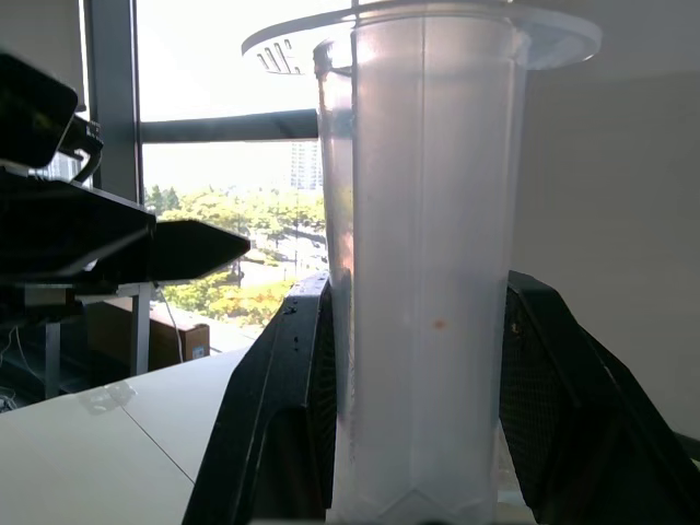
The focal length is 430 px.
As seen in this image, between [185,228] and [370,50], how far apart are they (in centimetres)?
13.0

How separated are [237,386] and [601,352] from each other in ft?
0.178

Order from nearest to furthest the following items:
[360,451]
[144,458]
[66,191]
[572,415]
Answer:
[572,415]
[360,451]
[66,191]
[144,458]

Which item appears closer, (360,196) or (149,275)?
(360,196)

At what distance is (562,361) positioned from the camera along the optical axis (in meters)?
0.062

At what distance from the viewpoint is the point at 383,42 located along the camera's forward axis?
67mm

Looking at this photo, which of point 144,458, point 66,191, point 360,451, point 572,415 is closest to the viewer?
point 572,415

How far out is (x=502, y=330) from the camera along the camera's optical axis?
0.256ft

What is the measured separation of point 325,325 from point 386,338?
0.011 metres

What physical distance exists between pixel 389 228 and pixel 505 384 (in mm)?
36

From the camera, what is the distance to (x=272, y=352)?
0.069m

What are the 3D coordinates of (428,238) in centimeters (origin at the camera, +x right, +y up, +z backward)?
(1.4, 0.4, -7.1)

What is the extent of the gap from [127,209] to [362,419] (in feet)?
0.368

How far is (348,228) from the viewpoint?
0.250 ft

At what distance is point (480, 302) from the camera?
0.074 m

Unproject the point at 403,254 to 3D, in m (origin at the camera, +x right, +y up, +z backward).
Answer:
(0.010, 0.001, -0.072)

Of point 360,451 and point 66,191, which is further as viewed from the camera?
point 66,191

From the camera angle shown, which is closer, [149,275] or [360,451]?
[360,451]

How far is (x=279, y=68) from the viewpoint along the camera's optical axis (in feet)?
0.277

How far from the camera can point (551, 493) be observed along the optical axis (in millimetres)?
65

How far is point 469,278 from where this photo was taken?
73mm

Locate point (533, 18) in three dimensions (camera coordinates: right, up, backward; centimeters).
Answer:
(2.9, 3.7, -6.5)

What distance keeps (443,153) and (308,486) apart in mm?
55
